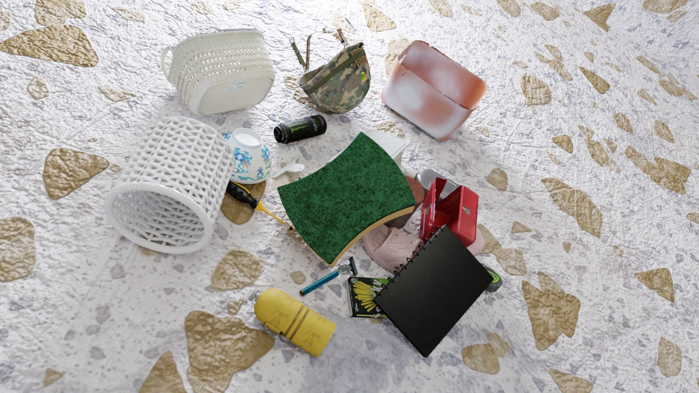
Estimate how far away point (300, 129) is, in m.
1.225
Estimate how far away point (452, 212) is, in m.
1.129
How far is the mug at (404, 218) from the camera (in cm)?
119.5
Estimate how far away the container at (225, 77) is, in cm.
119.0
